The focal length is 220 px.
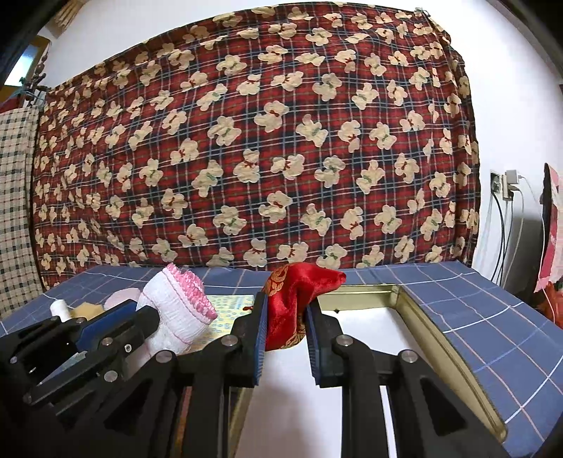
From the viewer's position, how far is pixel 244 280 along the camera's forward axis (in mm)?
456

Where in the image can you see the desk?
(493, 317)

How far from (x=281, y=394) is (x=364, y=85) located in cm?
62.7

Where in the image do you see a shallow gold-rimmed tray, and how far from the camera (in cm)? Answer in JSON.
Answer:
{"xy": [426, 324], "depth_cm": 20.4}

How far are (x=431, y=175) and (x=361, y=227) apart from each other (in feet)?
0.829

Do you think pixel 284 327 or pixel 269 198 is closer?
pixel 284 327

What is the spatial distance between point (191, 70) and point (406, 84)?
0.578 m

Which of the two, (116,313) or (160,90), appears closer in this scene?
(116,313)

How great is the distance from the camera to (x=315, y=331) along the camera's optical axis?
8.6cm

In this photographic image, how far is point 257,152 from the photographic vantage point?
44.2cm

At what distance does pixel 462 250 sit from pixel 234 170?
66.6cm

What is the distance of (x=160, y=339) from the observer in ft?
0.386

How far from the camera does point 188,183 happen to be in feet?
1.478

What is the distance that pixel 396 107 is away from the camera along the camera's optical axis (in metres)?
0.422

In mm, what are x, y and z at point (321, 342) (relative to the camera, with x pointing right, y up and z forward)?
(15, -39, 78)

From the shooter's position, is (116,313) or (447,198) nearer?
(116,313)

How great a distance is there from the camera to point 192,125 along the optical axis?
416 millimetres

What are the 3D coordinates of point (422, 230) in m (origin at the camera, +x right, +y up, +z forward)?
(0.374, 0.033, 0.499)

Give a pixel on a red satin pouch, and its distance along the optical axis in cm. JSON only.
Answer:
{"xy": [299, 299], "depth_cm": 10.6}

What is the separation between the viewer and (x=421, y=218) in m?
0.491
